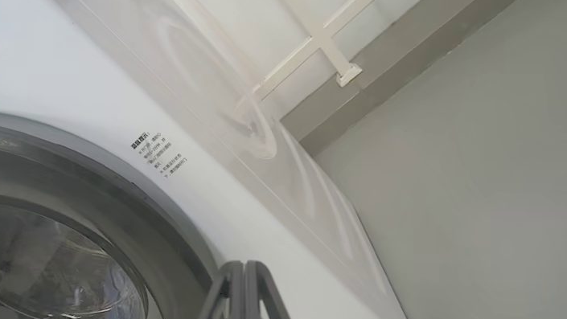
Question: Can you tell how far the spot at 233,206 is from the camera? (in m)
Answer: 0.39 metres

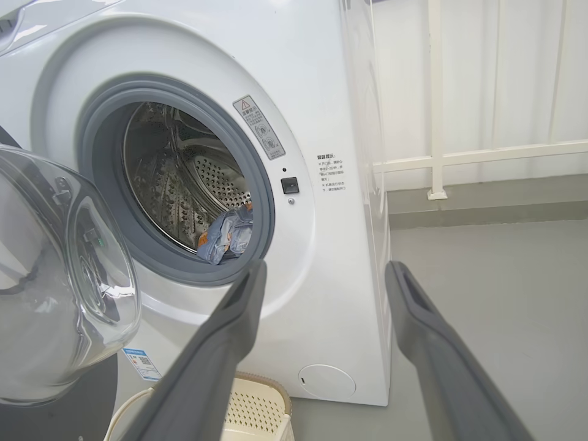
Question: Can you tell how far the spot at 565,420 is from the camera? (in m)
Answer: 0.44 metres

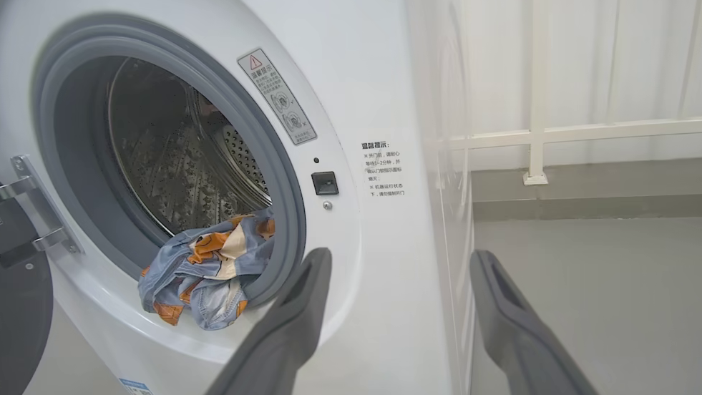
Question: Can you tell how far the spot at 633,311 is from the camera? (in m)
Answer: 0.65 metres

